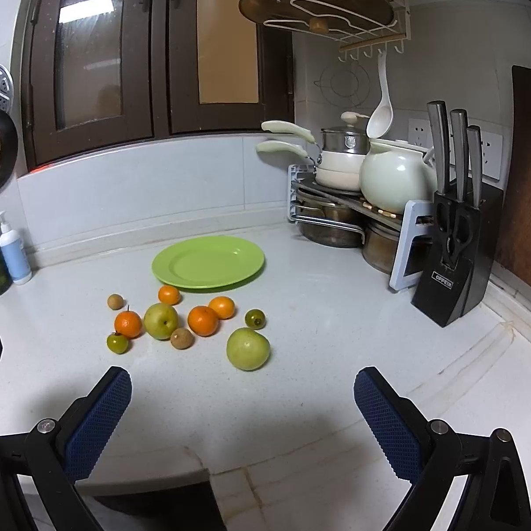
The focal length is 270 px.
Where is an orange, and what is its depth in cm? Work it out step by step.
Location: (203, 321)
Edge pixels: (187, 321), (219, 321)
Size in pixels = 219 − 187 = 32 px
Real size ≈ 4.2 cm
Distance from the camera = focal length × real size ÷ size in pixels = 270 × 4.2 ÷ 32 = 35.4 cm
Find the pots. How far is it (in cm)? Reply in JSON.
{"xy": [332, 225], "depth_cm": 54.0}
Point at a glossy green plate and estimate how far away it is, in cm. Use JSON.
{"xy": [209, 262], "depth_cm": 54.0}
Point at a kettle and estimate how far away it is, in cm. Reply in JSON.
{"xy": [395, 172], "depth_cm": 36.6}
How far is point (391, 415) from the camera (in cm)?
7.5
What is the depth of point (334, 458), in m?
0.206
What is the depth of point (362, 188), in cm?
44.9
